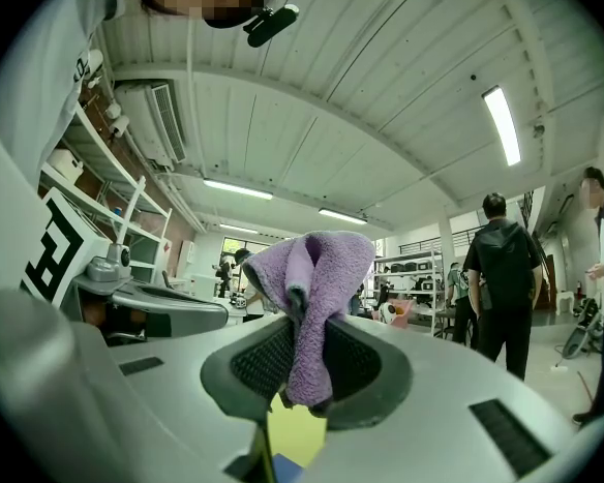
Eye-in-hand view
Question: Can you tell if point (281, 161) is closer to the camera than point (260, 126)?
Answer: No.

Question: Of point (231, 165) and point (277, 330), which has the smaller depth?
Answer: Point (277, 330), by the look of it.

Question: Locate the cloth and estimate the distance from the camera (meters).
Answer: (307, 305), 0.09 m

